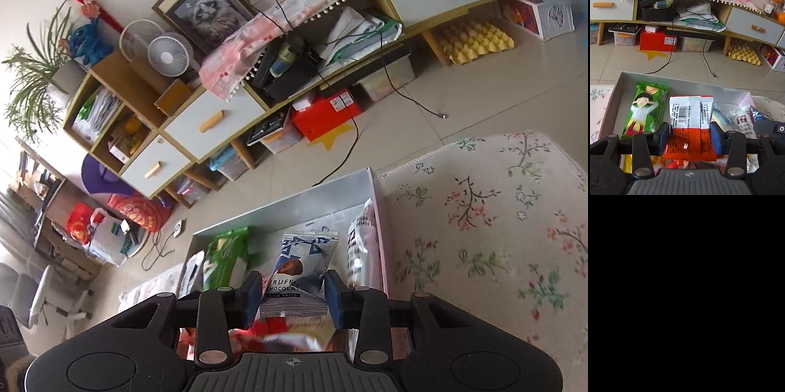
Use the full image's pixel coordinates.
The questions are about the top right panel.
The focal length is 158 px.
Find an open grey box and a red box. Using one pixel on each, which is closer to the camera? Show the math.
Open grey box: at (656, 81), depth: about 26.8 cm
Red box: at (659, 41), depth: about 90.4 cm
Depths: 26.8 < 90.4
Closer: open grey box
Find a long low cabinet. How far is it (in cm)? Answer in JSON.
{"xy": [606, 3], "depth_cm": 66.2}
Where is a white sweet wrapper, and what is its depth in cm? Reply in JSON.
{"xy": [741, 121], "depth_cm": 26.2}
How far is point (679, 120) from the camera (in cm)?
15.4
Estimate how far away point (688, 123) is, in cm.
15.2
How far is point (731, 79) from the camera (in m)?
0.95
